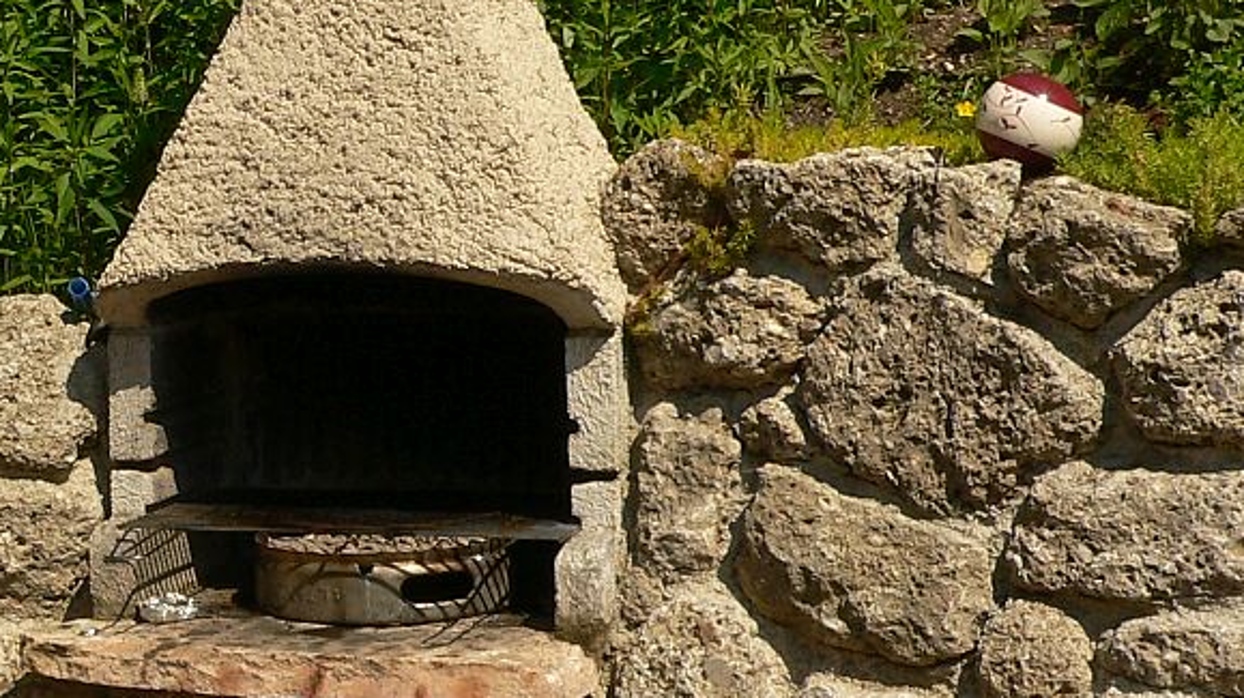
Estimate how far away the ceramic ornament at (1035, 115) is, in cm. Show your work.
Opposite edges: (974, 120), (1084, 120)
Actual size ≈ 14.6 cm
Apparent size = 1084 - 974 = 110 px
Focal length ≈ 2860 px
Distance from the camera = focal length * actual size / apparent size = 2860 * 14.6 / 110 = 379.6 cm
